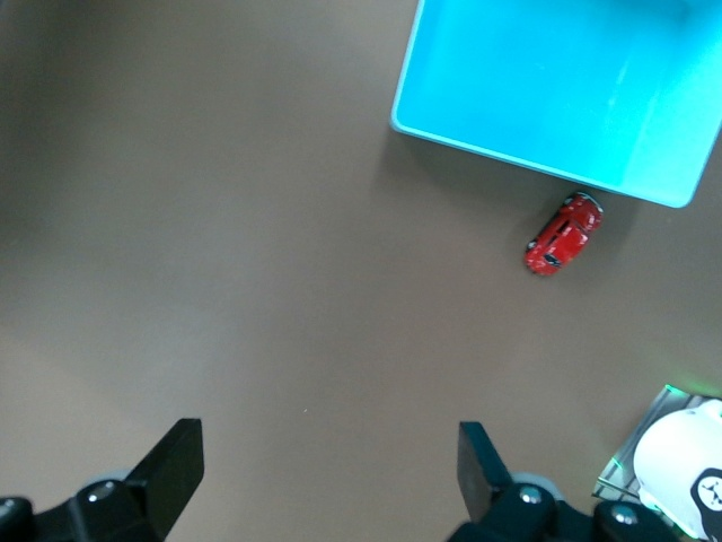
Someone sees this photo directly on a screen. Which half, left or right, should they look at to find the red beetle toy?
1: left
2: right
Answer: 2
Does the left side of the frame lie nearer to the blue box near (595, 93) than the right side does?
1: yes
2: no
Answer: 2
